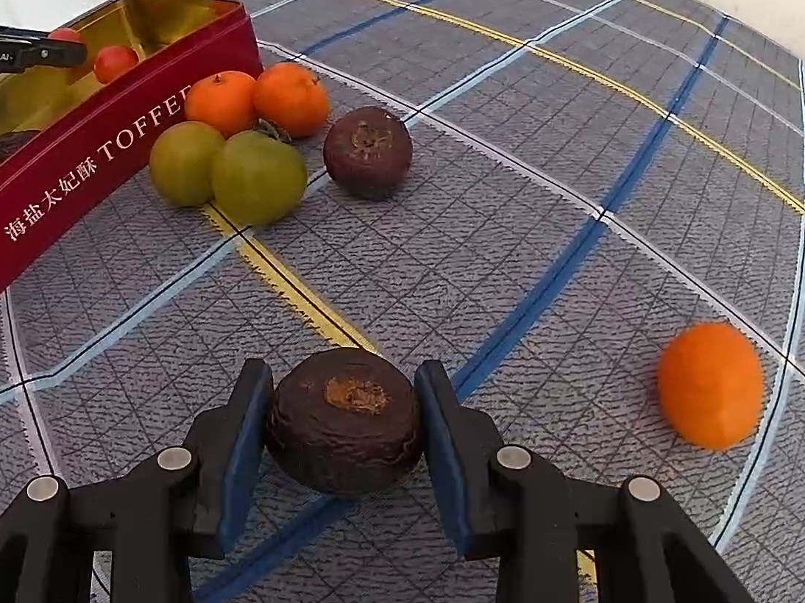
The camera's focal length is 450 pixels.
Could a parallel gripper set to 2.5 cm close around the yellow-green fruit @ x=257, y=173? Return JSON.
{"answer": false}
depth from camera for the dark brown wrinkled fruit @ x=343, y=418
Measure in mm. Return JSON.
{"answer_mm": 93}
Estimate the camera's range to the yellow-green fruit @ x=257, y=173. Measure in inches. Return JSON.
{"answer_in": 6.3}
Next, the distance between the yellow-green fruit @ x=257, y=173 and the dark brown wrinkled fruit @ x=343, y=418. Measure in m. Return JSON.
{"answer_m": 0.098}
